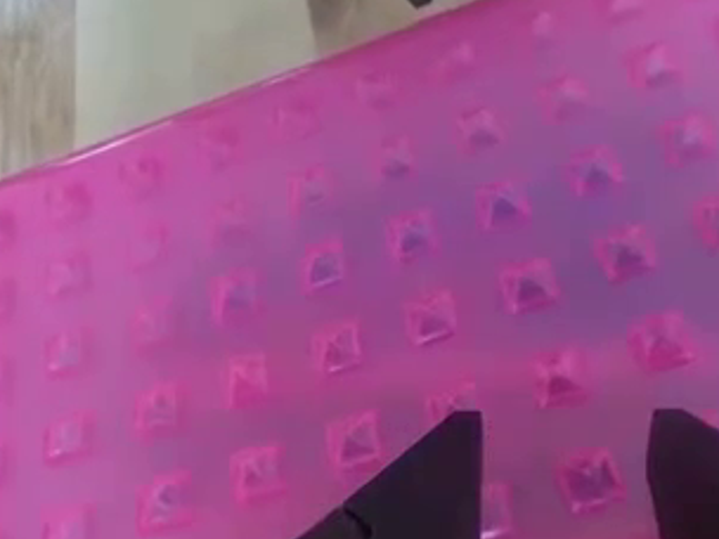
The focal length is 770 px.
What's the distance between pixel <344, 126> and pixel <287, 495> in mm? Tell me briefly.
About 74 mm apart.

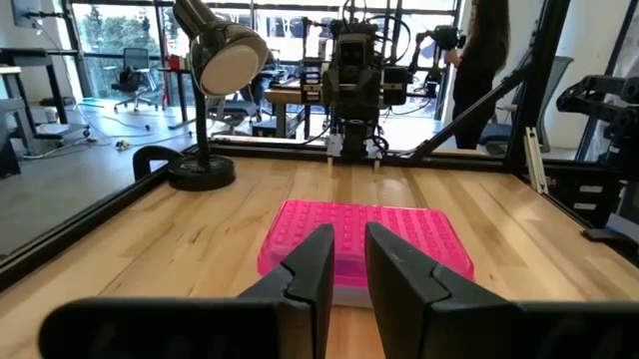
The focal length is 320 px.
What's the distance between pixel <89, 219> and pixel <466, 234> in mm? Tell me briefly.
About 534 mm apart.

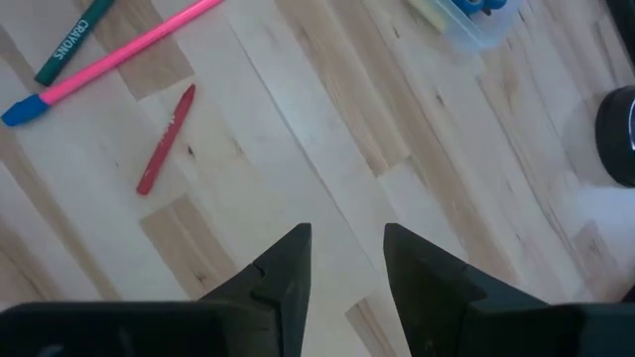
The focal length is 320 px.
What's the distance between pixel <41, 109> and pixel <433, 342> in mm? Tell me briefly.
About 257 mm apart.

